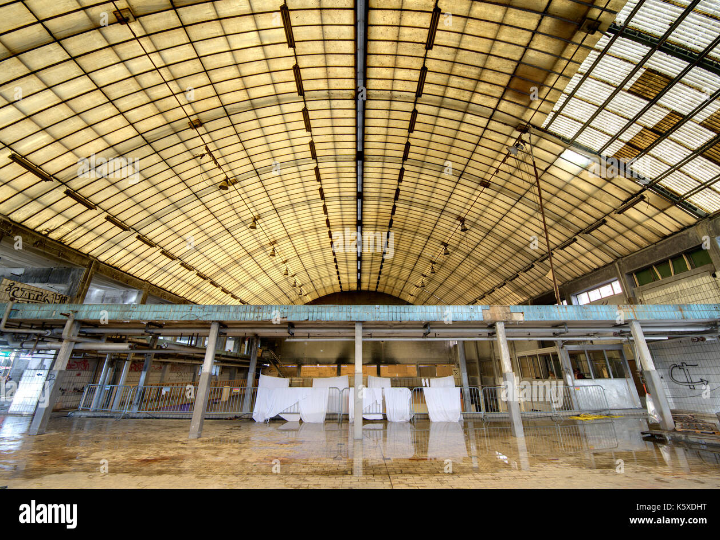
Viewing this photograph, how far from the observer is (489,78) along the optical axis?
17561 millimetres

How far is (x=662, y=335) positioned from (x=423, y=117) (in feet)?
66.5

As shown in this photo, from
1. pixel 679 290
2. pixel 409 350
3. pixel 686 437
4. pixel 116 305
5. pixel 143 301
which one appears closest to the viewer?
pixel 686 437

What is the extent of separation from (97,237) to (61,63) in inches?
520

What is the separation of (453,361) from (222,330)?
40.3 m

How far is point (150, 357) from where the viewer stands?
25393 mm

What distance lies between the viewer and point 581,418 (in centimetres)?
1809

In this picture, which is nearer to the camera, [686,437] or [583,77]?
[686,437]

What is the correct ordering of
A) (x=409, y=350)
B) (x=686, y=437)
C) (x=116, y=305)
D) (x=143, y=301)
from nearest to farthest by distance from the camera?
(x=686, y=437)
(x=116, y=305)
(x=143, y=301)
(x=409, y=350)

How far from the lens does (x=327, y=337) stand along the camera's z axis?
18.7 metres

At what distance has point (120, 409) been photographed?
22896mm

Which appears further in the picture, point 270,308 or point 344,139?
point 344,139

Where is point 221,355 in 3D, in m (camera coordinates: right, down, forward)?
(-14.87, 9.22, 33.07)

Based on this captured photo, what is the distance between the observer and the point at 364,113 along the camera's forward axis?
2160 cm

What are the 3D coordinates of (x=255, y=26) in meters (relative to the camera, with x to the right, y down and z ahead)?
(-5.24, -12.21, 15.42)

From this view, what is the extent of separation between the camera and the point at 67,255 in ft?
73.0

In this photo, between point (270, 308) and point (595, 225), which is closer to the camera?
point (270, 308)

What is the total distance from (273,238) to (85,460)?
90.6ft

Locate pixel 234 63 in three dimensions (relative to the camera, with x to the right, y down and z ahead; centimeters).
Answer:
(-699, -1145, 1712)

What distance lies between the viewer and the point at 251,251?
35556 mm

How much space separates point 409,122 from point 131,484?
908 inches

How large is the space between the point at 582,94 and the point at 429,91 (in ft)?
27.2
